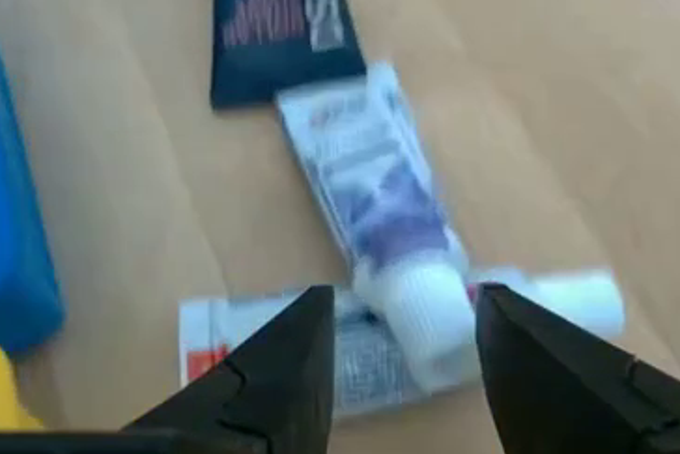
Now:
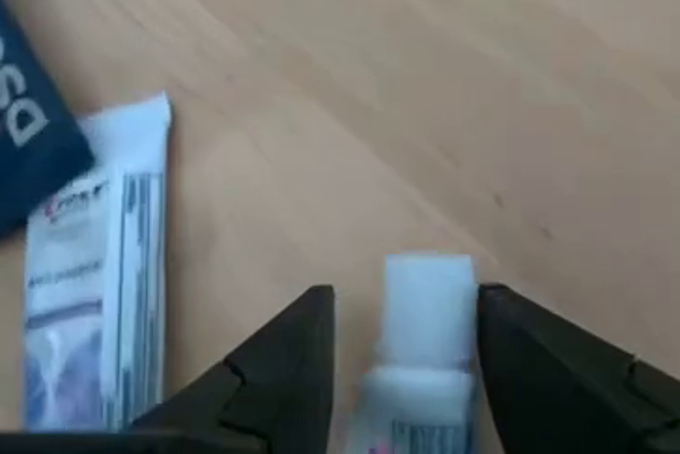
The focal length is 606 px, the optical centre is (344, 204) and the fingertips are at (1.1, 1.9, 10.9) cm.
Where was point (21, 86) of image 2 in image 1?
[335, 14]
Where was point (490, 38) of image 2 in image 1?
[643, 118]
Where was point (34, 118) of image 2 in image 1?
[334, 38]
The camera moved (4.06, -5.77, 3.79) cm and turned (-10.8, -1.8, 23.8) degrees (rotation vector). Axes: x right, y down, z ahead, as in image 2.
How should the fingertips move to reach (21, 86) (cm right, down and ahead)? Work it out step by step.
Same point in image 1: (335, 14)
Lens distortion: small
Corrected for the turn = (335, 14) rotated by (10.8, 1.8, -23.8) degrees = (247, -99)
Parallax in x = 247 - 21 = 226 px
Pixels from centre = 247 - 344 = -97 px
Depth = (focal length * move right - pixels from centre * move ahead) / parallax = (606 * 4.06 - (-97) * 3.79) / 226 = (2460.36 - (-367.63)) / 226 = 2827.99 / 226 = 12.5 cm
Right of the camera = (x - centre x) * depth / focal length = (21 - 344) * 12.5 / 606 = -6.7 cm
Down from the camera = (y - centre y) * depth / focal length = (86 - 204) * 12.5 / 606 = -2.4 cm
From the fingertips = (right, down, depth) - fingertips = (-6.7, -2.4, 12.5) - (1.1, 1.9, 10.9) = (-7.8, -4.3, 1.6) cm
Would closing now pinch that exact spot? no
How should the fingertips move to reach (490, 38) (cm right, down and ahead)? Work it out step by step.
Same point in image 1: (643, 118)
Lens distortion: small
Corrected for the turn = (643, 118) rotated by (10.8, 1.8, -23.8) degrees = (597, -132)
Parallax in y = -132 - 38 = -170 px
Pixels from centre = -132 - 204 = -336 px
Depth = (focal length * move down - pixels from centre * move ahead) / parallax = (606 * (-5.77) - (-336) * 3.79) / (-170) = (-3496.62 - (-1273.44)) / (-170) = -2223.18 / (-170) = 13.1 cm
Right of the camera = (x - centre x) * depth / focal length = (490 - 344) * 13.1 / 606 = 3.2 cm
Down from the camera = (y - centre y) * depth / focal length = (38 - 204) * 13.1 / 606 = -3.6 cm
From the fingertips = (right, down, depth) - fingertips = (3.2, -3.6, 13.1) - (1.1, 1.9, 10.9) = (2.1, -5.5, 2.2) cm
Would closing now pinch that exact spot? no
